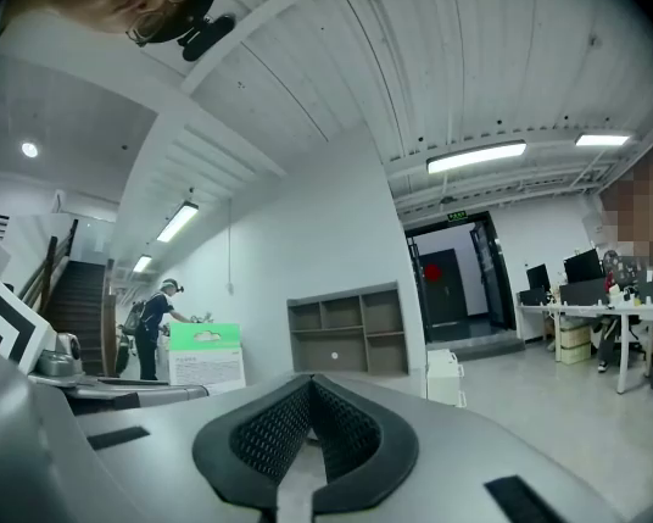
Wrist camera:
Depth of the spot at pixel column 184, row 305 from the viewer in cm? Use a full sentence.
The spot at pixel column 184, row 305 is at a depth of 252 cm.
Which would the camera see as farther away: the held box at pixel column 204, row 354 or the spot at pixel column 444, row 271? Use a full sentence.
For the held box at pixel column 204, row 354 versus the spot at pixel column 444, row 271, the deeper object is the spot at pixel column 444, row 271.
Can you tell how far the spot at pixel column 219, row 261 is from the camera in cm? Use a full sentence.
The spot at pixel column 219, row 261 sits 220 cm from the camera.
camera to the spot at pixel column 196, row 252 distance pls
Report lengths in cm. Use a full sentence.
The estimated depth of the spot at pixel column 196, row 252 from the camera is 256 cm.
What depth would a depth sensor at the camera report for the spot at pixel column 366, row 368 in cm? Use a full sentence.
From the lens, the spot at pixel column 366, row 368 is about 118 cm away.
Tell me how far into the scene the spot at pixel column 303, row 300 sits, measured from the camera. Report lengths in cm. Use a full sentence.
From the viewpoint of this photo, the spot at pixel column 303, row 300 is 142 cm away.
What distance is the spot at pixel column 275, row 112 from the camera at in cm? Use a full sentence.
From the look of it, the spot at pixel column 275, row 112 is 138 cm from the camera.
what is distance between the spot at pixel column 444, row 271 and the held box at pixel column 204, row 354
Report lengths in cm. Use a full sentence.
From the spot at pixel column 444, row 271 to the held box at pixel column 204, row 354 it is 578 cm.
